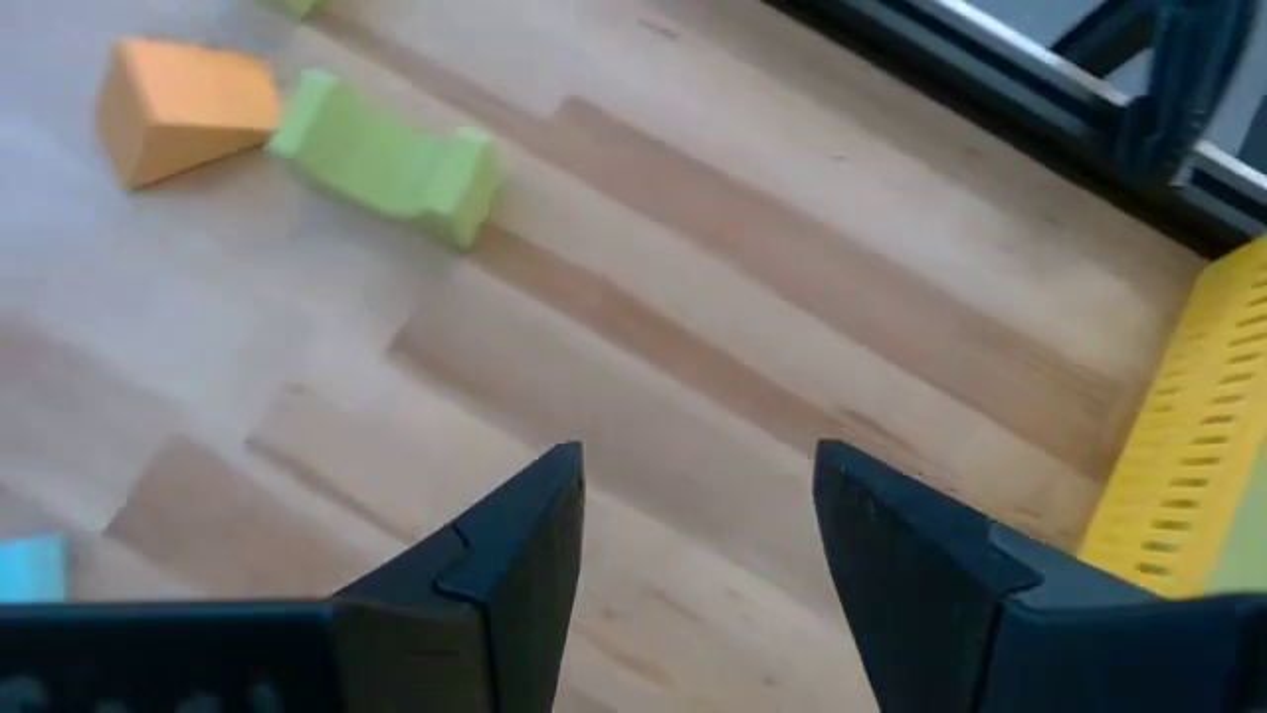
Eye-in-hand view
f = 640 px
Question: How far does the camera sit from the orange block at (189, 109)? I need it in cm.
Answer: Maybe 19.7 cm.

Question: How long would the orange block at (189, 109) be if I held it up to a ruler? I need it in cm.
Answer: Looks like 5.8 cm.

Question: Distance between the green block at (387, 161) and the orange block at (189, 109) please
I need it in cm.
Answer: Just about 5.9 cm.

